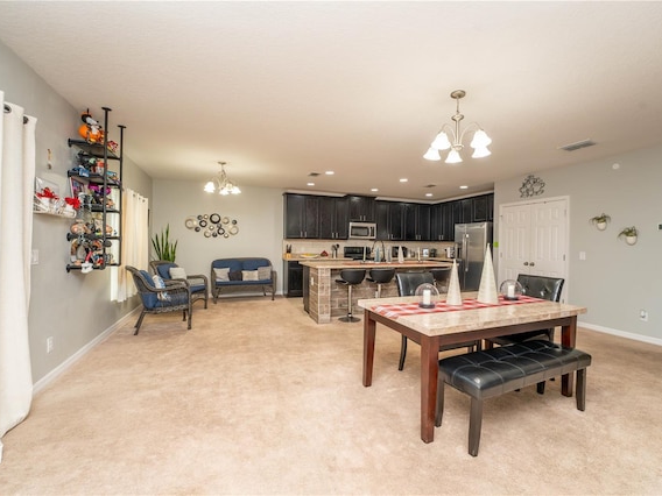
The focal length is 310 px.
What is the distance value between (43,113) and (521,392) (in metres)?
4.47

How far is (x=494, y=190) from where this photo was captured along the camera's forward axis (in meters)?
5.91

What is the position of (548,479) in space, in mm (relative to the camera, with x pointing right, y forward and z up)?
(1119, 1540, -1187)

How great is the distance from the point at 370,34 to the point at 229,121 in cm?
191

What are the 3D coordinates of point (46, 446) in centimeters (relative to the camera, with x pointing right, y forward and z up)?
(-164, 186, -115)

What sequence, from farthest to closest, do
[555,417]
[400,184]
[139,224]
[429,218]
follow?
[429,218] → [400,184] → [139,224] → [555,417]

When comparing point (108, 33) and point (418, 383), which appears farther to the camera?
point (418, 383)

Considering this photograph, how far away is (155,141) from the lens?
3.97m

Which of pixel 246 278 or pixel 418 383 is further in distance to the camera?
pixel 246 278

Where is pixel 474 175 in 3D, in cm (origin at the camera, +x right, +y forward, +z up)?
(253, 530, 128)

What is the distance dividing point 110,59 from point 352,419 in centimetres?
302

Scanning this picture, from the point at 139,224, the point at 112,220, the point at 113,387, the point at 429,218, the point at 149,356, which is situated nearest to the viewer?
the point at 113,387

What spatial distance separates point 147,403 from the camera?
7.70 ft

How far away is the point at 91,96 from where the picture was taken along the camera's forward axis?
281cm

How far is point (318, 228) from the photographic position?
24.0 ft

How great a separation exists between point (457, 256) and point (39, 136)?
730 centimetres

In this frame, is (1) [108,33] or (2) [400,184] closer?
(1) [108,33]

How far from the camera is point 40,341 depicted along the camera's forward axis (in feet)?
8.51

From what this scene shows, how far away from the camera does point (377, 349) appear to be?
11.4 ft

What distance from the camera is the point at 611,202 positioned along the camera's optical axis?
412 centimetres

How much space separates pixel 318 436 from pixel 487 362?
3.80ft

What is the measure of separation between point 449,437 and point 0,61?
3.77 metres

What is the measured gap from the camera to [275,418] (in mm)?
2130
